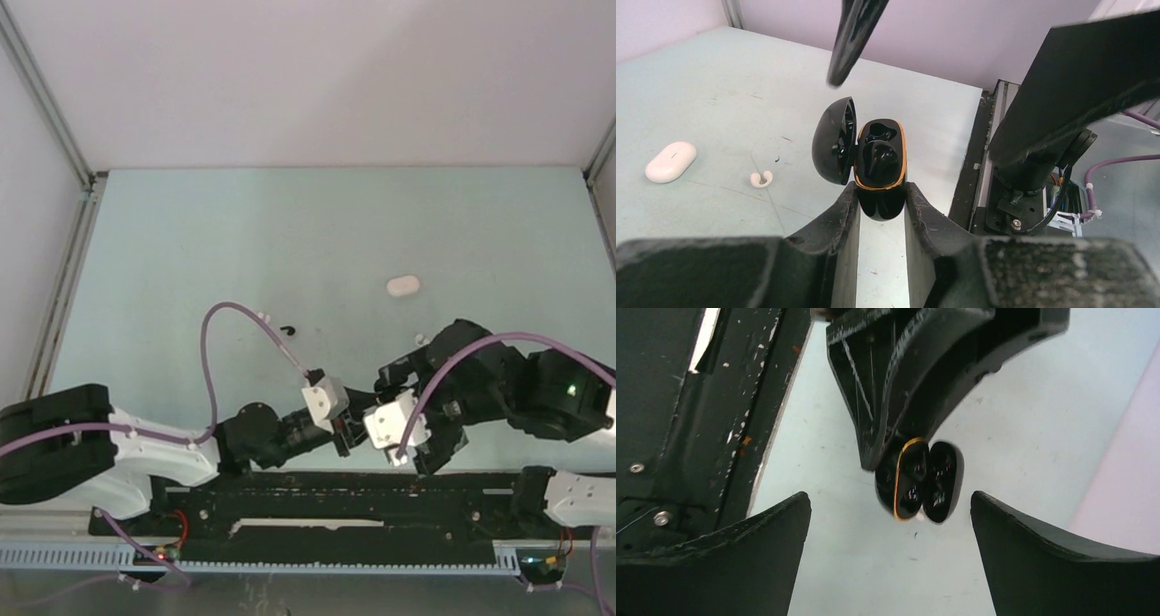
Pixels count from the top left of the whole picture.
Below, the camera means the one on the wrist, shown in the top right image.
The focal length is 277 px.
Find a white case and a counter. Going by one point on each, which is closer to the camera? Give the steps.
White case: pixel (670, 160), depth ≈ 35.2 cm
Counter: pixel (711, 96), depth ≈ 49.5 cm
Comparison: 35.2 < 49.5
Answer: white case
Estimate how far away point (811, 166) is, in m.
0.391
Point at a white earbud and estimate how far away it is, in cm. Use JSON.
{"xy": [757, 178], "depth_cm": 35.5}
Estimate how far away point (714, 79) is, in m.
0.541
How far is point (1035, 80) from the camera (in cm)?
13.7
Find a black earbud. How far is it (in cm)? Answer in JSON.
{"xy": [877, 157], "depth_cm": 11.7}
